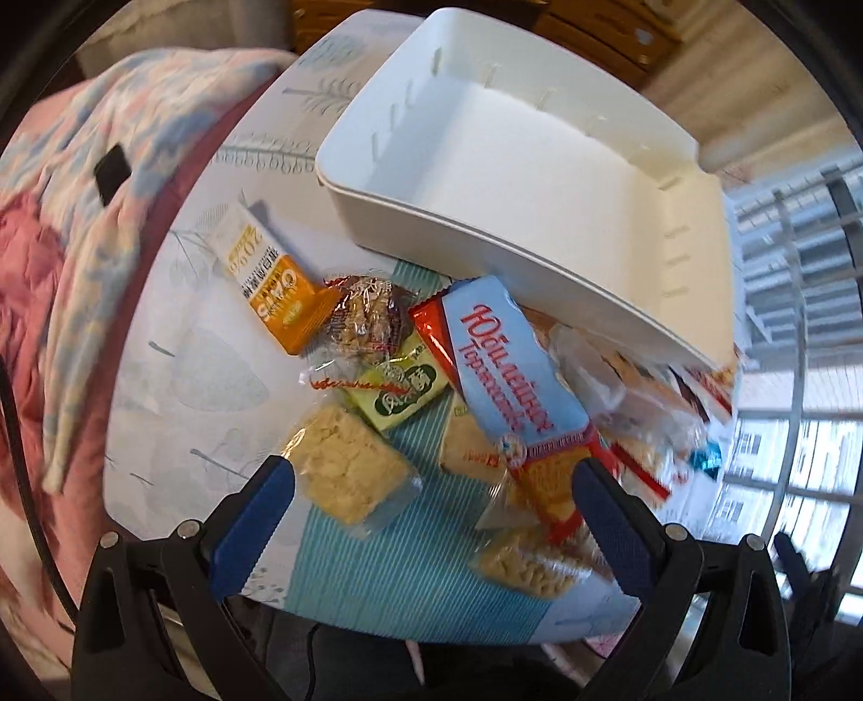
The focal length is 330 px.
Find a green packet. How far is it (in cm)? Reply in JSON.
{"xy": [415, 371], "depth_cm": 19.3}
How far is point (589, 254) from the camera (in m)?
0.238
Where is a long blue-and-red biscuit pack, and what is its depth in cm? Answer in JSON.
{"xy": [472, 324], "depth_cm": 17.0}
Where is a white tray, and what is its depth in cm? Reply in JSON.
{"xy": [486, 149], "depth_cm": 23.1}
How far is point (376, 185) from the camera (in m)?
0.215
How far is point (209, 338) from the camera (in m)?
0.192
